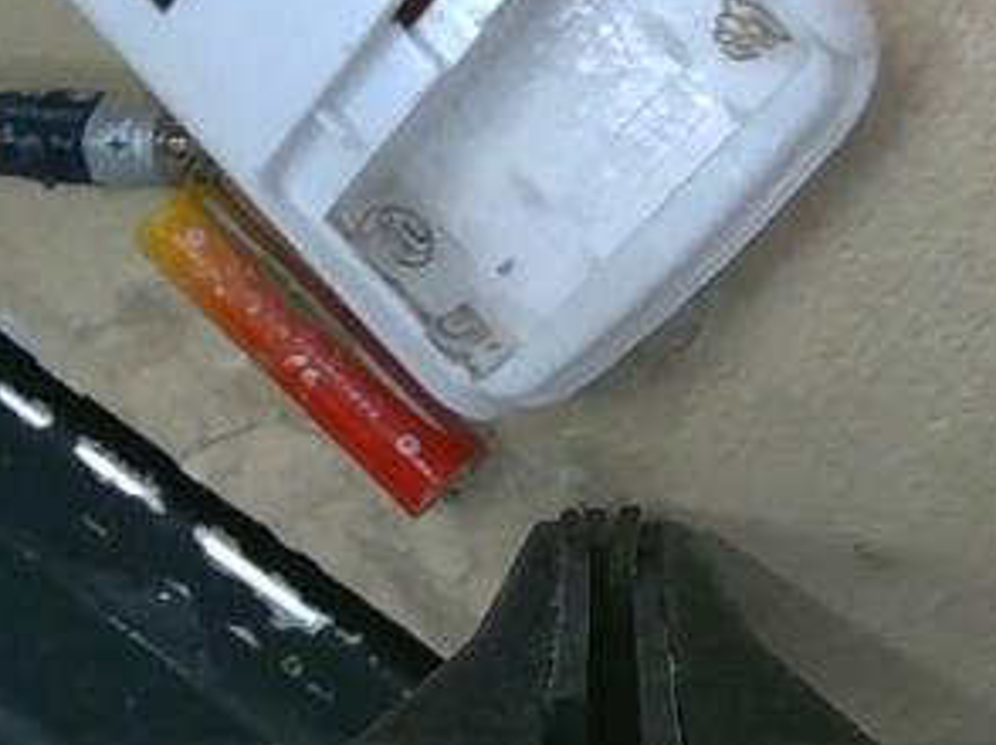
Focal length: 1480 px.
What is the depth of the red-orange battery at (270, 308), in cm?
15.2
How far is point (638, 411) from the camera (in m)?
0.15
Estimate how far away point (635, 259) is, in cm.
12.9
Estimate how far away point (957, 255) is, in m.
0.13
